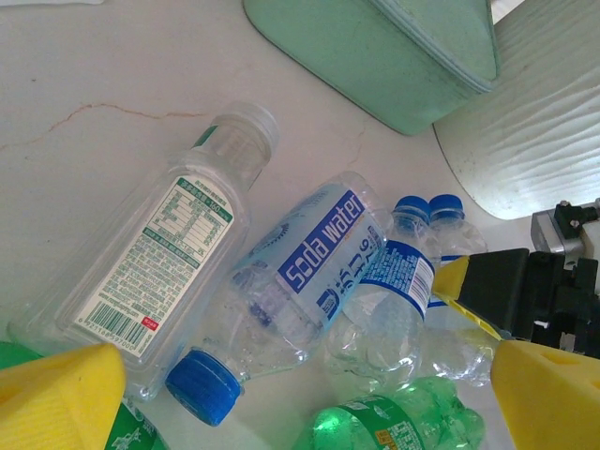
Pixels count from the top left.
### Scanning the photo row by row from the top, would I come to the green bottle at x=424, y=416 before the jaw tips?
No.

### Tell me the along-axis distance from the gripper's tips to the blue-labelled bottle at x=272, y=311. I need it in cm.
Around 7.0 cm to go.

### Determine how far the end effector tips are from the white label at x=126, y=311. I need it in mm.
Roughly 75 mm.

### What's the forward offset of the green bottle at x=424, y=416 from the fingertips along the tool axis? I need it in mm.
Around 73 mm forward.

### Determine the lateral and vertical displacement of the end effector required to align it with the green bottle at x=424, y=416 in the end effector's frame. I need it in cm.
Move 6.9 cm right and 11.9 cm down.

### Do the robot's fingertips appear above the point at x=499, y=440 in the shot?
Yes.

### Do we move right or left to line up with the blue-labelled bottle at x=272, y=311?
left

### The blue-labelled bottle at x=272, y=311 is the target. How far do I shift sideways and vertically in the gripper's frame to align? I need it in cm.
Go 1.5 cm left and 4.0 cm down.

